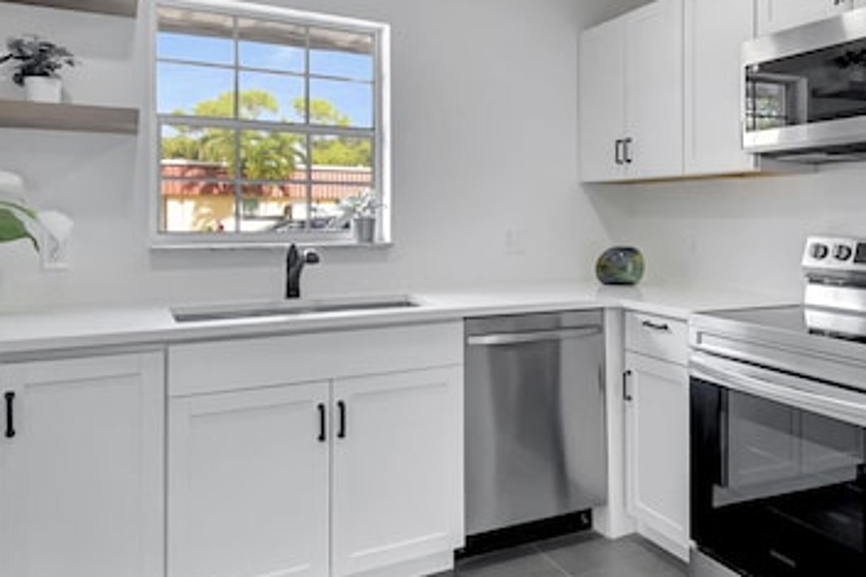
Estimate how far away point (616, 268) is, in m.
3.29
